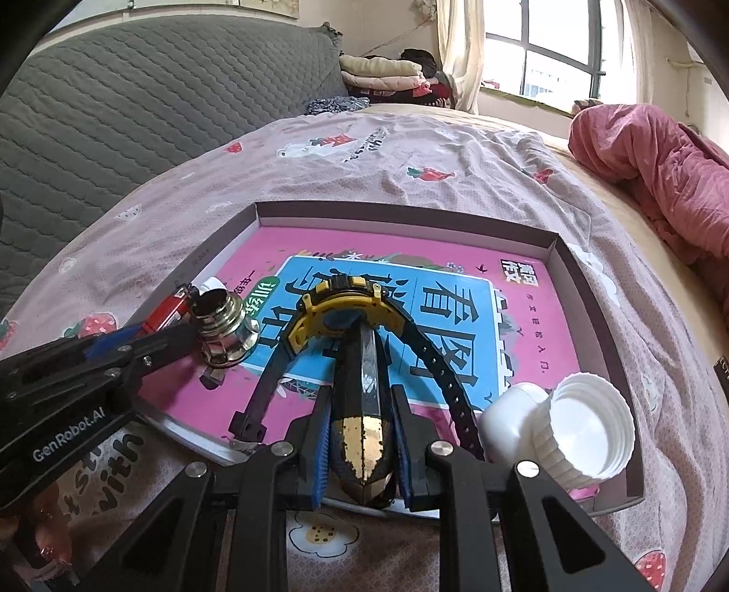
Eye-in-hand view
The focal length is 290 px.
- d(the shallow box lid at (559, 244), the spot at pixel (598, 352)): 11.7 centimeters
- the spot at pixel (275, 453) observed depth: 7.1 centimeters
